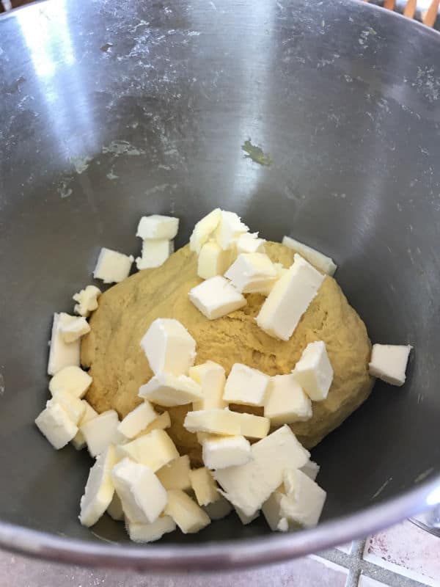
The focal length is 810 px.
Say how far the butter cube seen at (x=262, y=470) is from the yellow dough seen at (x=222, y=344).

6.7 cm.

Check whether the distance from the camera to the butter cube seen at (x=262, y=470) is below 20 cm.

Nope.

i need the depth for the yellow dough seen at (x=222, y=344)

39.7 cm.

